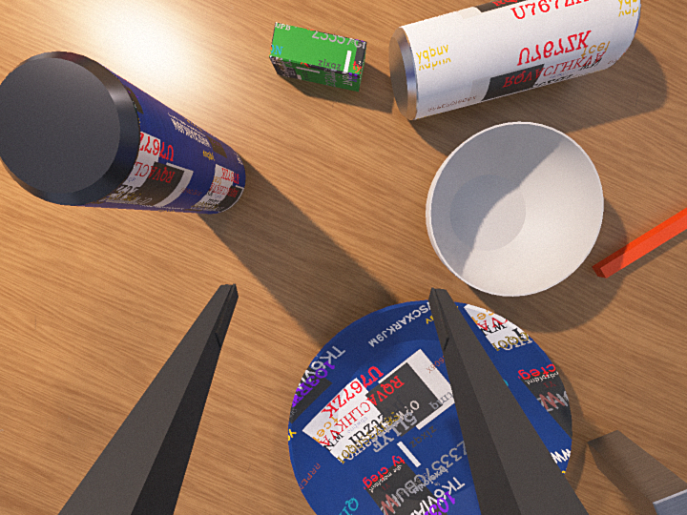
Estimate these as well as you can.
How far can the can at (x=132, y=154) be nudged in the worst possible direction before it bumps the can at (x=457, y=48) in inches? 4.5 in
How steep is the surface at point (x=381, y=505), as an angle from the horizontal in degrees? 30 degrees
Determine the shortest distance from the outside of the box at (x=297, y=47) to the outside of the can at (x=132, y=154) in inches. 2.4 in
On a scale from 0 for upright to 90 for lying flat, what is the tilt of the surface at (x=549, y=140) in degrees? 9 degrees
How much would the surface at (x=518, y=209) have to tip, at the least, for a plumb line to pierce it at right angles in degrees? 0 degrees
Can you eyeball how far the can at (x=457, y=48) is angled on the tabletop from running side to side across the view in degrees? 14 degrees
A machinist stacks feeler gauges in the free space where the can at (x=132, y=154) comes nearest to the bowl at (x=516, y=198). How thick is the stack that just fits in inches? 4.9 in
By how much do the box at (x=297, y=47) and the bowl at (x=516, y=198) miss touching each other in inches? 3.0 in
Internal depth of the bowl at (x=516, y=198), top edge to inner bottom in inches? 1.6 in
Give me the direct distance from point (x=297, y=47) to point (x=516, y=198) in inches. 7.1 in
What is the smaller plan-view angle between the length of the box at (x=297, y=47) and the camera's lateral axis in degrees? 12 degrees
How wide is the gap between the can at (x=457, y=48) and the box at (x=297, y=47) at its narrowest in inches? 0.6 in
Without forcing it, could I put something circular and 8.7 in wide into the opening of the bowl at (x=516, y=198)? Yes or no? no
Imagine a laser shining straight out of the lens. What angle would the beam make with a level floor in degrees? 84 degrees
